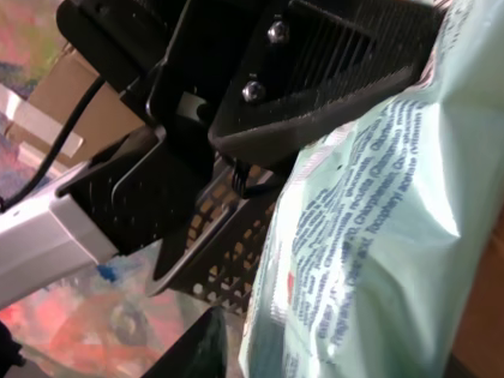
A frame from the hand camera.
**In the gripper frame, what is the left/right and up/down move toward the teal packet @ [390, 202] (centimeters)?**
Right by 1.6 cm, then up by 4.2 cm

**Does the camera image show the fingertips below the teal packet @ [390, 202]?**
Yes

